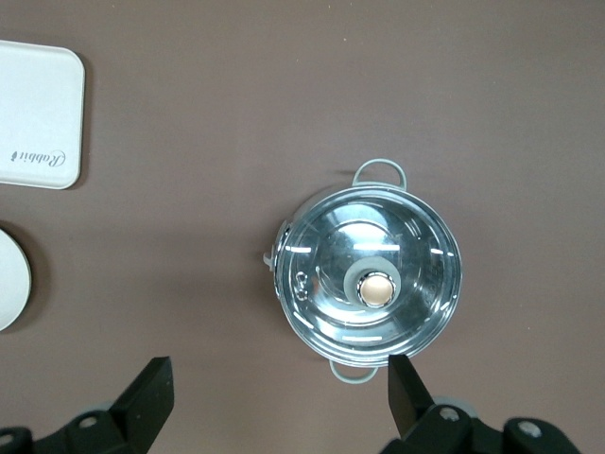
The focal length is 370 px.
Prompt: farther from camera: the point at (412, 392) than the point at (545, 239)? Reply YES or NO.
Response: NO

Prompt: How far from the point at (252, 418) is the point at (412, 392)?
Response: 602 mm

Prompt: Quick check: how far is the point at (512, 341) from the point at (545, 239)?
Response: 182 mm

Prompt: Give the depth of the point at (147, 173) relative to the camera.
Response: 594 mm

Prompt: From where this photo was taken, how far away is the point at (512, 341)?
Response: 622 mm

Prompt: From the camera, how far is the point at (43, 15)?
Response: 570 mm

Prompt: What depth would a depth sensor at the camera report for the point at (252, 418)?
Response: 636 mm

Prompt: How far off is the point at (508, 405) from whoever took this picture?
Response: 633 mm

